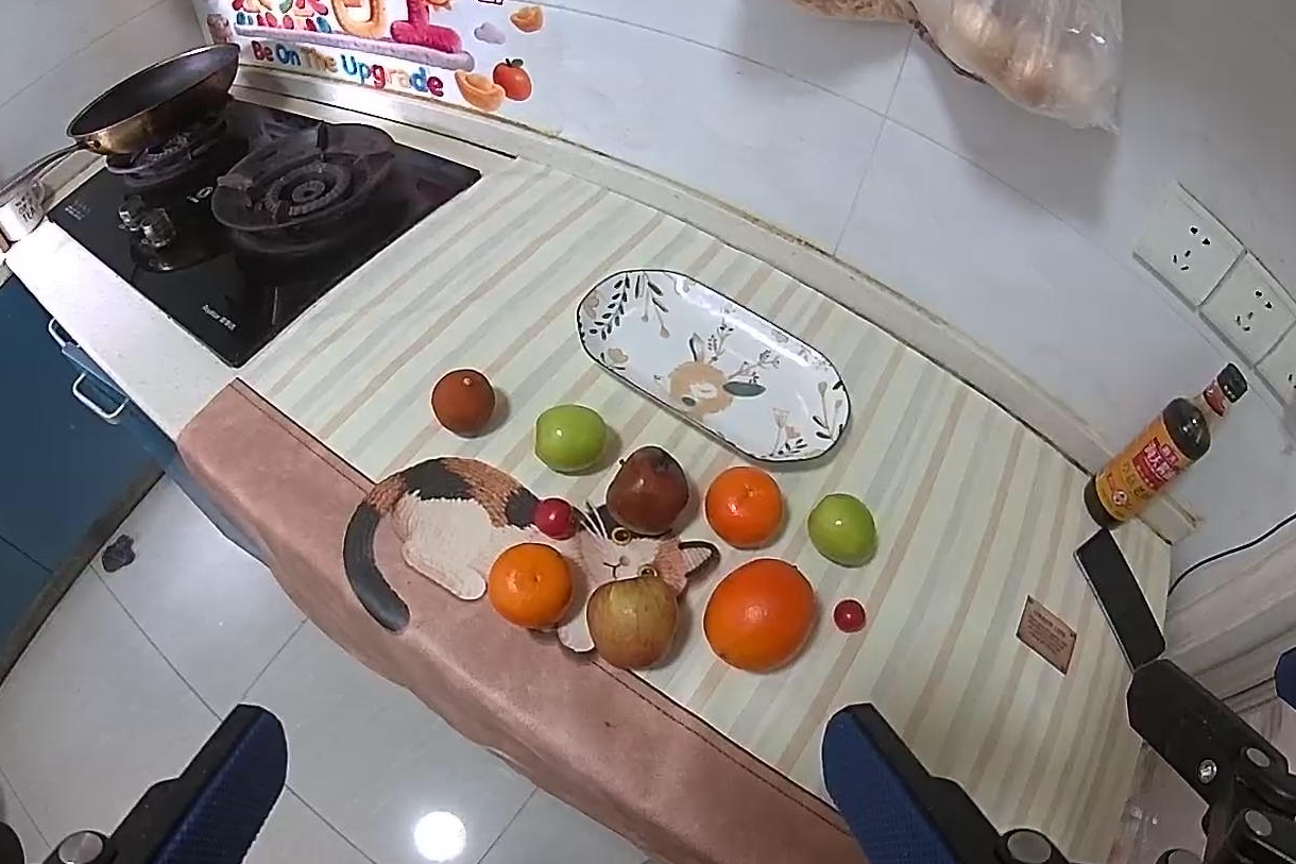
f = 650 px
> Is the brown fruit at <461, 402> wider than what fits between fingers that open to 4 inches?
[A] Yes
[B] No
[B] No
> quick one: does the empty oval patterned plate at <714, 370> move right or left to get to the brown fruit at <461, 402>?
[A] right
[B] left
[B] left
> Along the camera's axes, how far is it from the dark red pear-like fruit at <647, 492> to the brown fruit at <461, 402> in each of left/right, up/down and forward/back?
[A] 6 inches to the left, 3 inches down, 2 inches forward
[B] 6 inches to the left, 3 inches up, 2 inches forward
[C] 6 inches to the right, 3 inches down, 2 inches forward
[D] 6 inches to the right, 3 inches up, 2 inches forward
[B] 6 inches to the left, 3 inches up, 2 inches forward
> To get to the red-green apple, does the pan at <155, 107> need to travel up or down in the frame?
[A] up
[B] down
[B] down
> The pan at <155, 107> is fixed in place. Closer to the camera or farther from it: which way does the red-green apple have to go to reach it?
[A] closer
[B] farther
[B] farther
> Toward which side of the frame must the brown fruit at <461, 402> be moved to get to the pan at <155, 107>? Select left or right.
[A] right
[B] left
[B] left
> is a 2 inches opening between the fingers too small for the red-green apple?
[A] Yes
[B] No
[A] Yes
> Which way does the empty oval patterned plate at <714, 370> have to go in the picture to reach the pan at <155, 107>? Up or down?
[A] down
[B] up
[B] up
